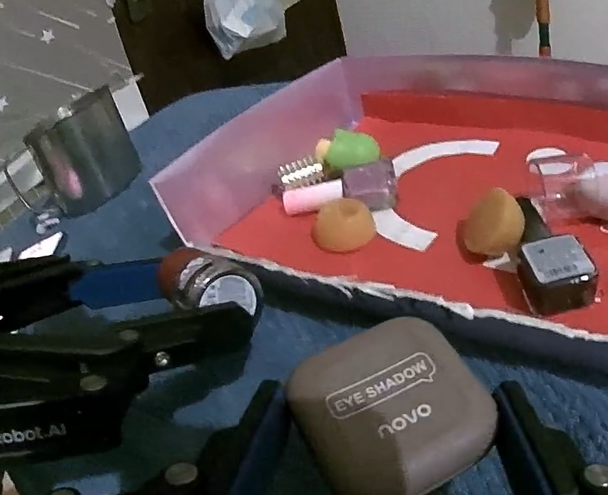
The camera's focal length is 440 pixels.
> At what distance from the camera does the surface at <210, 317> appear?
145mm
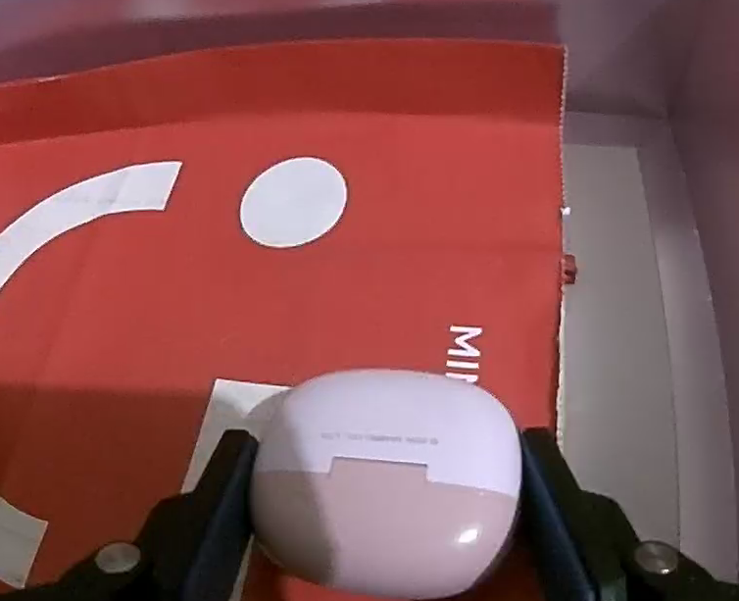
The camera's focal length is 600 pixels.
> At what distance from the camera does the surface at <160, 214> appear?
179mm
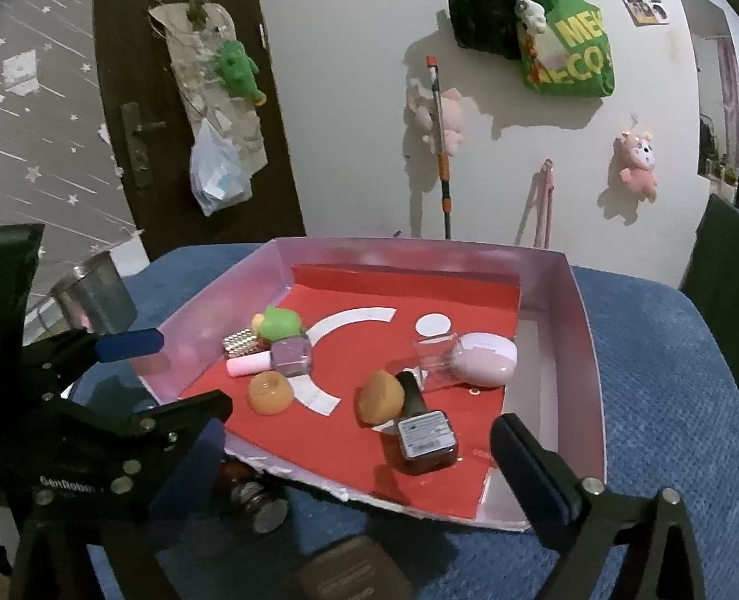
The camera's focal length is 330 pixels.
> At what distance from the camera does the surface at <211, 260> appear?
541mm
